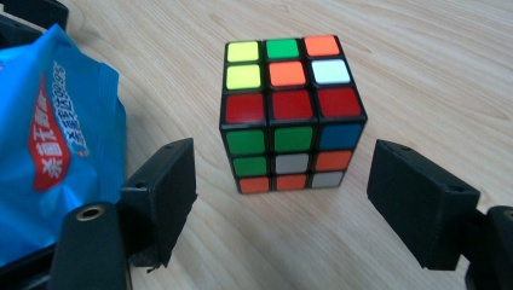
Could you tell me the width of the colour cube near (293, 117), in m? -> I'd put it at 0.054 meters.
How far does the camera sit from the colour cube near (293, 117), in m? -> 0.098 meters from the camera.
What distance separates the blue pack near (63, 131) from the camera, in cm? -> Roughly 9.9 centimeters from the viewpoint.
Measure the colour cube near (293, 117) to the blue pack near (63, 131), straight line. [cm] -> Around 8.7 centimeters.
